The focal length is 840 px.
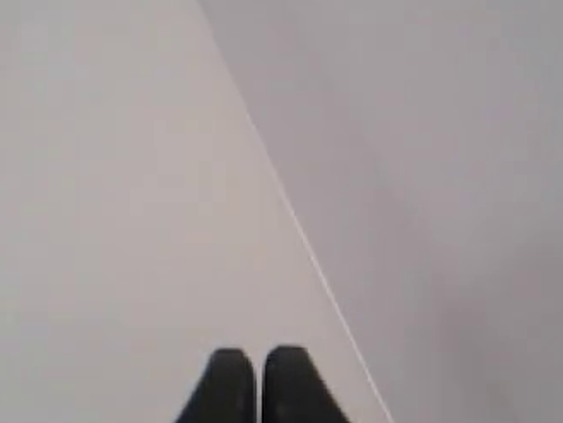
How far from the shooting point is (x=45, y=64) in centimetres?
94.2

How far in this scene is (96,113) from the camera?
3.111 ft

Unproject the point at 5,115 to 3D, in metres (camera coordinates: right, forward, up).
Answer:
(-0.296, 0.901, 0.103)

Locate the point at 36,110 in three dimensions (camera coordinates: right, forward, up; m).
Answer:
(-0.268, 0.918, 0.111)

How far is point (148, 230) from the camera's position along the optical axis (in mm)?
923

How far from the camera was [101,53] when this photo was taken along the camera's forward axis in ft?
3.21

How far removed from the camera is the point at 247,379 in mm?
106

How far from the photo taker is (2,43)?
0.93 metres

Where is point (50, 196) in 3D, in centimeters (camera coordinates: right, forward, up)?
(-24.5, 88.9, 1.6)

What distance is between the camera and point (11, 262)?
84.5 centimetres

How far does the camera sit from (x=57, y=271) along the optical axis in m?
0.86

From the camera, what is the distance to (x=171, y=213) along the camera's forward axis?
3.100 ft
